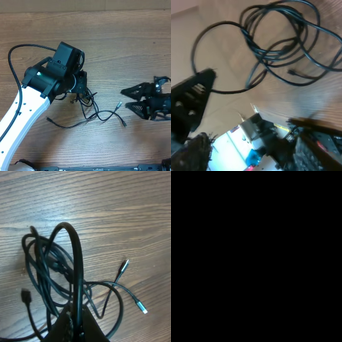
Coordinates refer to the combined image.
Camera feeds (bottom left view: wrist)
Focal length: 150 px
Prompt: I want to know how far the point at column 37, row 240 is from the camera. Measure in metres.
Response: 0.270

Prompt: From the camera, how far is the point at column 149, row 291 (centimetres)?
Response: 36.4

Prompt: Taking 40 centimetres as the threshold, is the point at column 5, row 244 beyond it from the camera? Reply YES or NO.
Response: NO.

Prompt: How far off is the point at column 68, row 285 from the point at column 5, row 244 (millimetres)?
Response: 139

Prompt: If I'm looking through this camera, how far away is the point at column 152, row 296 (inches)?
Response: 14.5

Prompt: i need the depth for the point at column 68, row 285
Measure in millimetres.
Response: 304

